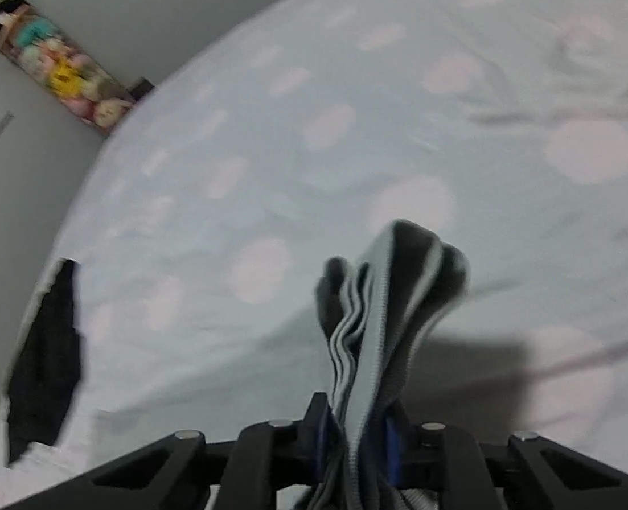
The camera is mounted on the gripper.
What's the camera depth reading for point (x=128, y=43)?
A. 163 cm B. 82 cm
A
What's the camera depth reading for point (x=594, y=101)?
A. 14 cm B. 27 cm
B
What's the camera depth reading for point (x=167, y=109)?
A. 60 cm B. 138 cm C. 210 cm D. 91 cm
D
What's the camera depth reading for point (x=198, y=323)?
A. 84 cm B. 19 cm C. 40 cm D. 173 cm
C
